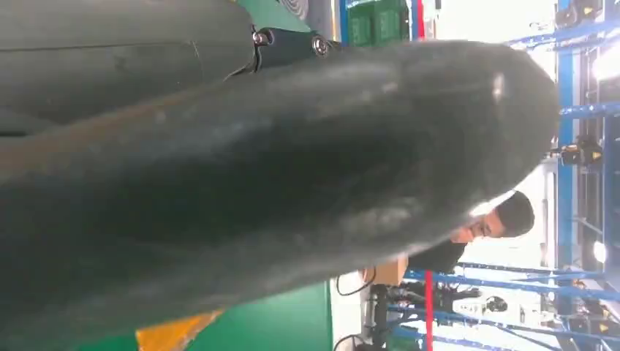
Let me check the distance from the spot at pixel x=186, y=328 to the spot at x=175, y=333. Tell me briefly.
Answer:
Best guess: 12mm.
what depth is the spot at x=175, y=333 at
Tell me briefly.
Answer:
About 299mm from the camera.
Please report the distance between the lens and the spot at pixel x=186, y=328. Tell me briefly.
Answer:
About 309mm from the camera.
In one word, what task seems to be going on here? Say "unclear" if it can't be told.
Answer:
Unclear
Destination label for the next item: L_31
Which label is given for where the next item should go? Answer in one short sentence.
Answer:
The next item should go to L_31.
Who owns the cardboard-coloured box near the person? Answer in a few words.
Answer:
Can't tell from the photo.
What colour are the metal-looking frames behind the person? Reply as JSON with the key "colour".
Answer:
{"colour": "blue"}
